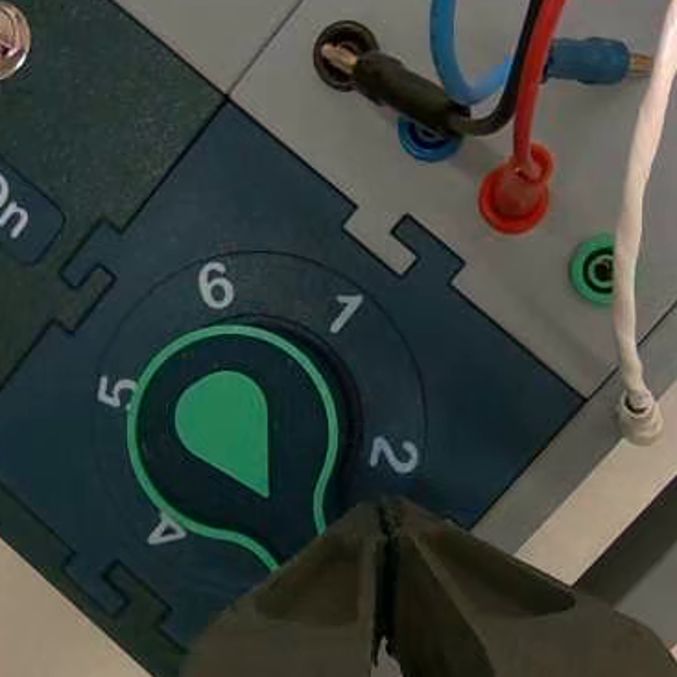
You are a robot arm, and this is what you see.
Measured side to side, is the knob near (233, 434) larger than 0.02 m?
yes
What's the z-distance of the knob near (233, 434) from the camera? Tell me briefly.
About 0.151 m.
